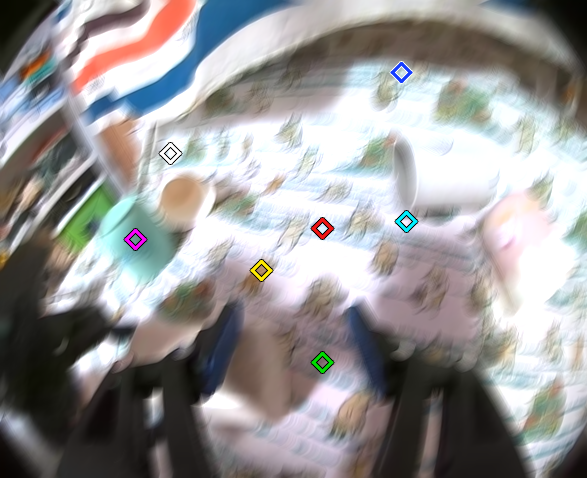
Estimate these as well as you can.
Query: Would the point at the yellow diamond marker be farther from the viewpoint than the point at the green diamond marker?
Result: Yep.
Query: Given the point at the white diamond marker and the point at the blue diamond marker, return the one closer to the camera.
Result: The point at the blue diamond marker.
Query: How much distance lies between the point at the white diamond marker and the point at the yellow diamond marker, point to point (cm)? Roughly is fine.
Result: Approx. 44 centimeters.
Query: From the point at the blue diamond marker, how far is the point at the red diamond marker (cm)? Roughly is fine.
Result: Approx. 22 centimeters.
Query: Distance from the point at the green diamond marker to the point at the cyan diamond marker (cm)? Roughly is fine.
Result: Approx. 17 centimeters.
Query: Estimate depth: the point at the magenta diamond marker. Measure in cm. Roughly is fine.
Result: Approx. 22 centimeters.
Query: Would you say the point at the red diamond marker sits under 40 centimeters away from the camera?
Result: Yep.
